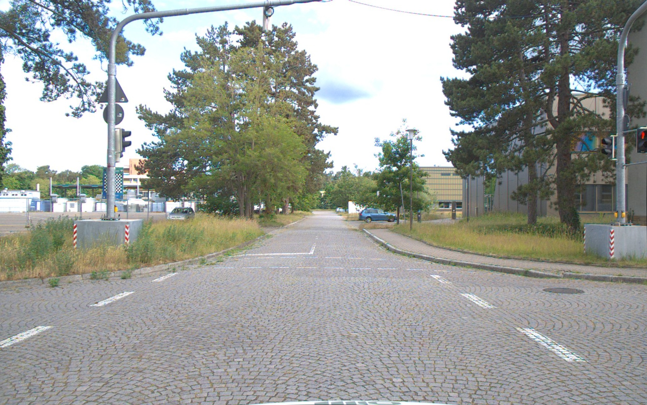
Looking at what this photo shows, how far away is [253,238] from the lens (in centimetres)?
2701

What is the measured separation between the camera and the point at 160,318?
24.3ft

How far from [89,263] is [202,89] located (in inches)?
1313

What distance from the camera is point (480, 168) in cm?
2864

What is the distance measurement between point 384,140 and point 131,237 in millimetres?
30272

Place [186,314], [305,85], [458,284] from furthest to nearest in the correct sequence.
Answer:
[305,85] > [458,284] > [186,314]

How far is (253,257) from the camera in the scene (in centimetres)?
1721

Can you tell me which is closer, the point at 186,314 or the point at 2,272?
the point at 186,314

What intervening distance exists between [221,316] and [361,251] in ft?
40.5

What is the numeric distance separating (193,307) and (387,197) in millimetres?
32368

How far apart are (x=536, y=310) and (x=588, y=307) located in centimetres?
95

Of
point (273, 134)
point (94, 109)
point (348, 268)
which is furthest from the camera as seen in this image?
point (273, 134)

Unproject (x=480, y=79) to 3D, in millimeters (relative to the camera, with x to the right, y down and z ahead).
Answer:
(8202, -6155, 29417)

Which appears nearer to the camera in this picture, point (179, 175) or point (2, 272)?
point (2, 272)

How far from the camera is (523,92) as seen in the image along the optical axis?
27.1m

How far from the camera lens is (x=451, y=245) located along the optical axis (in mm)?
19925

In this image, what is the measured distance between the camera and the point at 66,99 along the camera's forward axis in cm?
2109

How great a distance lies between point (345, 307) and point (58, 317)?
4078 millimetres

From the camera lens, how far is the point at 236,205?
153 feet

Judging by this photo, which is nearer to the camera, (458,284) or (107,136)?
(458,284)

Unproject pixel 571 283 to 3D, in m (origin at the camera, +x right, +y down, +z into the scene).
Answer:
(5.06, 1.68, 11.36)

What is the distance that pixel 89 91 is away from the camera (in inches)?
814

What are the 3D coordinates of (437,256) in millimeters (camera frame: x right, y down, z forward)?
(3548, 1767, 17711)
